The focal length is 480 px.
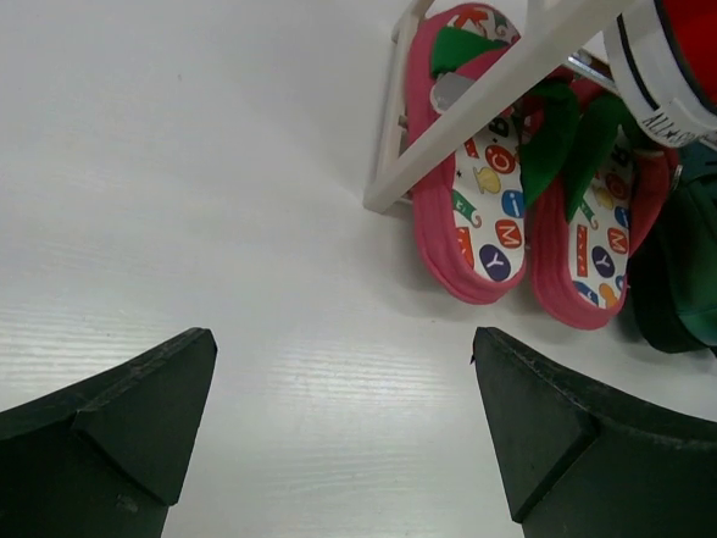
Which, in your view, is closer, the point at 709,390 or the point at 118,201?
the point at 118,201

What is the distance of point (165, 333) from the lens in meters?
0.291

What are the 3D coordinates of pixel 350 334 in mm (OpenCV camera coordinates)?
(-6, 47, 341)

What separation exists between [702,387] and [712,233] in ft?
0.647

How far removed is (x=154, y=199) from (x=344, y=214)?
13.4cm

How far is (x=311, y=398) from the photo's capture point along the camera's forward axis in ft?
1.041

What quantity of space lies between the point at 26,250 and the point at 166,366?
0.217 meters

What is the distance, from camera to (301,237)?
1.137 feet

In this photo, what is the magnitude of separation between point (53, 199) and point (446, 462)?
1.031 ft

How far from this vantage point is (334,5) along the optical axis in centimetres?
42.0

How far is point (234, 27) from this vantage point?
0.372 m

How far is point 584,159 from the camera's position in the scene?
1.184ft

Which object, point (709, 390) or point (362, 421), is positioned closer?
point (362, 421)

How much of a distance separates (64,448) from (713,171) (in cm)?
49.7

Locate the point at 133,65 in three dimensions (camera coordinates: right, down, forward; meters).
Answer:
(-0.154, -0.139, 0.330)

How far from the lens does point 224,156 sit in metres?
0.340

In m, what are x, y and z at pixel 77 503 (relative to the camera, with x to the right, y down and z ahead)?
(-0.048, 0.040, 0.079)

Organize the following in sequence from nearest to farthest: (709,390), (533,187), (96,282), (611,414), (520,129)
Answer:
(611,414) < (96,282) < (533,187) < (520,129) < (709,390)

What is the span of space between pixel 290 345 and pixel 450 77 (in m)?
0.212

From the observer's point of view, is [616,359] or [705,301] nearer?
[705,301]

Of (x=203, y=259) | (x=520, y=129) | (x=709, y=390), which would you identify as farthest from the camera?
(x=709, y=390)

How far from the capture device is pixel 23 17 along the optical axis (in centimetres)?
30.8

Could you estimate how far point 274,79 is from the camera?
0.374 m
